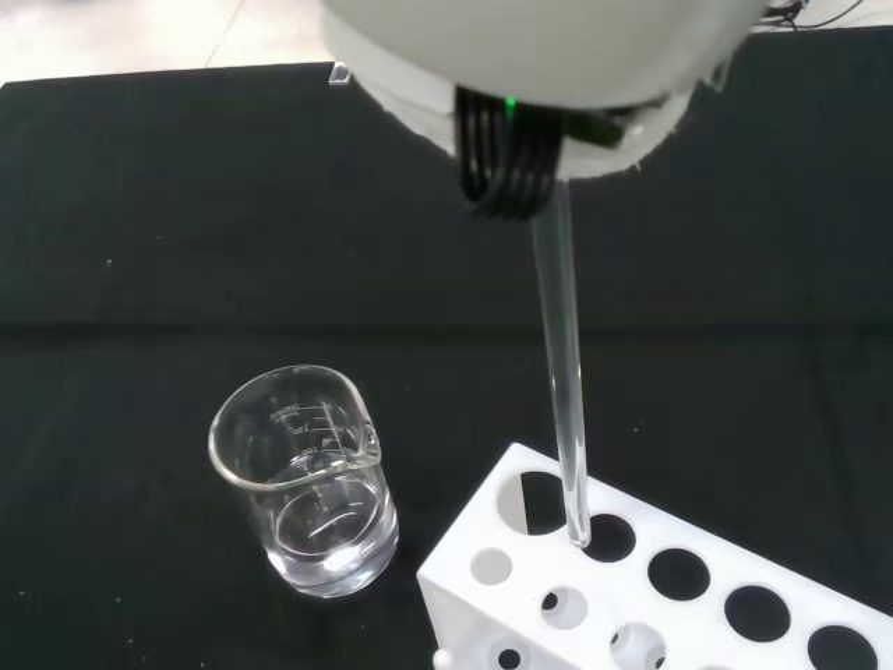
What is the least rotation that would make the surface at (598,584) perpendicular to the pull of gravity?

2°

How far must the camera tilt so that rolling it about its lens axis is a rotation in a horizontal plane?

44°

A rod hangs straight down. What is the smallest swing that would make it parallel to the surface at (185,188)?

90°

